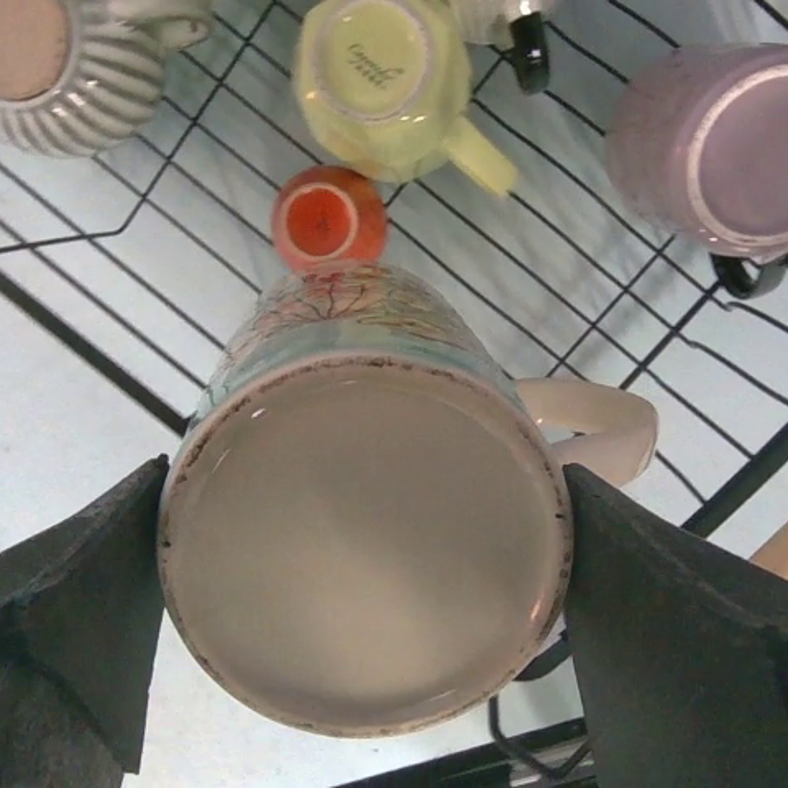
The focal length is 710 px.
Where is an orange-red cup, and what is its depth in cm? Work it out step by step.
Location: (329, 209)
Opposite edges: (273, 223), (383, 208)
Size in pixels = √((383 - 273)² + (223 - 208)²) = 111 px
Actual size ≈ 6.0 cm
Depth = focal length · actual size / size in pixels = 710 · 6.0 / 111 = 38.4 cm
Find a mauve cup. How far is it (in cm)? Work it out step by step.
Location: (741, 135)
Opposite edges: (724, 255), (751, 47)
Size in pixels = √((751 - 724)² + (255 - 47)²) = 210 px
Actual size ≈ 8.2 cm
Depth = focal length · actual size / size in pixels = 710 · 8.2 / 210 = 27.7 cm
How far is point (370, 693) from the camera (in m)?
0.130
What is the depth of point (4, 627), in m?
0.072
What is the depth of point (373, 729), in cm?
13.2
